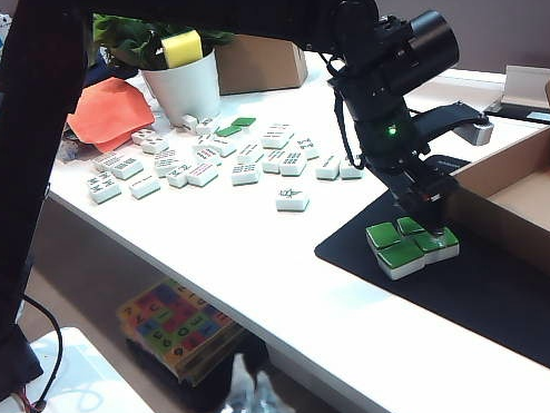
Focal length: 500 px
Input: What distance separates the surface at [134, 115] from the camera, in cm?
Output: approx. 109.3 cm
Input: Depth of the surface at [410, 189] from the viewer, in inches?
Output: approx. 20.0 in
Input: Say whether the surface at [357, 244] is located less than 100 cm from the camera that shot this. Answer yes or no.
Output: yes
